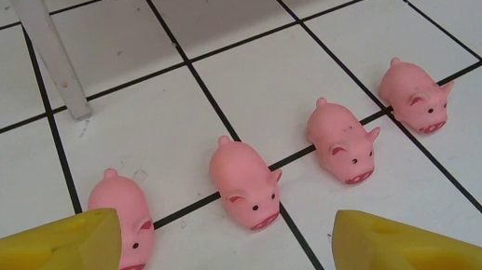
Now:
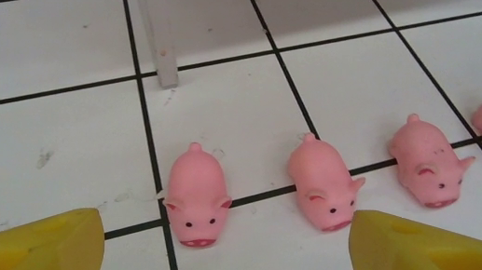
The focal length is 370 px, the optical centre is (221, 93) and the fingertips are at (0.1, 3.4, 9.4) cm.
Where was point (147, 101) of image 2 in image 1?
[61, 136]
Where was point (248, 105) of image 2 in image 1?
[165, 121]
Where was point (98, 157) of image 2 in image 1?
[13, 206]
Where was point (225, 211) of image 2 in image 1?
[150, 233]
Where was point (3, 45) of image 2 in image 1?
out of view
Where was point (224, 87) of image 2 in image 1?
[139, 107]
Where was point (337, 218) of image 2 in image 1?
[262, 214]
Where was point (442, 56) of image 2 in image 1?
[344, 39]
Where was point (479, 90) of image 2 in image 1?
[380, 64]
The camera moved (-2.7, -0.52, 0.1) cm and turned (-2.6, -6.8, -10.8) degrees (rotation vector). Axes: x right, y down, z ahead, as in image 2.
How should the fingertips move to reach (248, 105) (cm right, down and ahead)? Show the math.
In image 1: (165, 121)
Lens distortion: small
Without the rotation = (165, 121) rotated by (2.6, 6.8, 10.8) degrees = (207, 97)
Disparity in x = 207 - 248 = -41 px
Pixels from centre = 207 - 221 = -14 px
Depth = (focal length · move right - pixels from centre · move ahead) / disparity = (370 · (-2.7) - (-14) · 0.1) / (-41) = (-999 - (-1.4)) / (-41) = -997.6 / (-41) = 24.3 cm
Right of the camera = (x - centre x) · depth / focal length = (248 - 221) · 24.3 / 370 = 1.8 cm
Down from the camera = (y - centre y) · depth / focal length = (105 - 93) · 24.3 / 370 = 0.8 cm
From the fingertips = (right, down, depth) - fingertips = (1.8, 0.8, 24.3) - (0.1, 3.4, 9.4) = (1.7, -2.6, 14.9) cm
Between the fingers? no
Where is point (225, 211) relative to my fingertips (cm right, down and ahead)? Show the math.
In image 1: (150, 233)
Lens distortion: small
Without the rotation = (150, 233) rotated by (2.6, 6.8, 10.8) degrees = (173, 201)
Disparity in x = 173 - 225 = -52 px
Pixels from centre = 173 - 221 = -48 px
Depth = (focal length · move right - pixels from centre · move ahead) / disparity = (370 · (-2.7) - (-48) · 0.1) / (-52) = (-999 - (-4.8)) / (-52) = -994.2 / (-52) = 19.1 cm
Right of the camera = (x - centre x) · depth / focal length = (225 - 221) · 19.1 / 370 = 0.2 cm
Down from the camera = (y - centre y) · depth / focal length = (211 - 93) · 19.1 / 370 = 6.1 cm
From the fingertips = (right, down, depth) - fingertips = (0.2, 6.1, 19.1) - (0.1, 3.4, 9.4) = (0.1, 2.7, 9.7) cm
Between the fingers? no
